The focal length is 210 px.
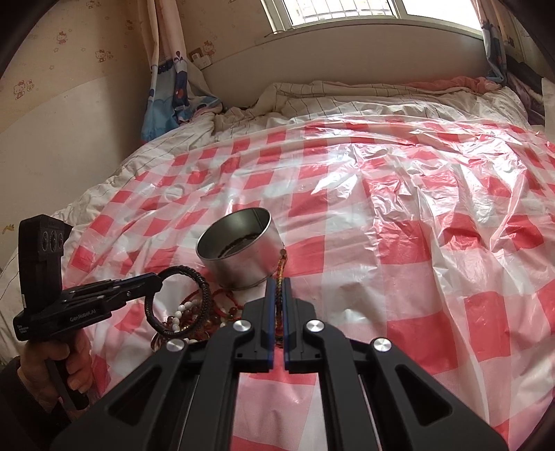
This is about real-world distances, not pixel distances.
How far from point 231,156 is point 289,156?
19.0 cm

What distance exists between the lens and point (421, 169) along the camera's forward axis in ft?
0.868

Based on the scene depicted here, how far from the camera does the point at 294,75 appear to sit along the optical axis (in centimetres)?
80.7

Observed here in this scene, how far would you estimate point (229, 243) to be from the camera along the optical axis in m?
0.286

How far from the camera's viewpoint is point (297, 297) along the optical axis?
195 mm

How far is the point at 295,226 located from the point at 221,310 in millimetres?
142

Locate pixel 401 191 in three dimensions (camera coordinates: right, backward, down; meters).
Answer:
(0.153, -0.233, -0.051)

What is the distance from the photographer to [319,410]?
0.108 meters

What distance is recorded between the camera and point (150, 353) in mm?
180

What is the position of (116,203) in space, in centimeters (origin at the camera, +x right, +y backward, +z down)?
(-44.6, -45.6, -8.1)

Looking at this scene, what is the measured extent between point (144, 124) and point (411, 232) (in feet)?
3.499

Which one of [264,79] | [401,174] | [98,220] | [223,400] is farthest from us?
[264,79]

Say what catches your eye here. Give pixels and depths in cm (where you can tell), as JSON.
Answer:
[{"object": "rumpled quilt", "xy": [347, 93], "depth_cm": 73.8}, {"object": "gold cord bracelet", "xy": [280, 267]}]

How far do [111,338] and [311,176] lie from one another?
412mm

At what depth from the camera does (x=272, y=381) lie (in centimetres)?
13.9

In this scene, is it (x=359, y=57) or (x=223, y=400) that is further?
(x=359, y=57)

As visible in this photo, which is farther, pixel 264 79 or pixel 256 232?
pixel 264 79

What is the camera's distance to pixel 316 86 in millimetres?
783
